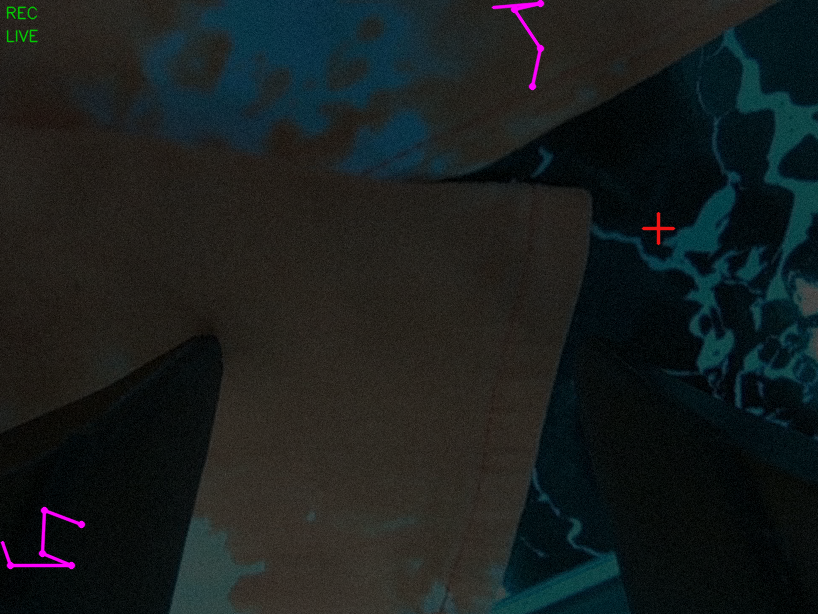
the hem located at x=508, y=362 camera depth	0.16 metres
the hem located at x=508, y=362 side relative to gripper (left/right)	Right
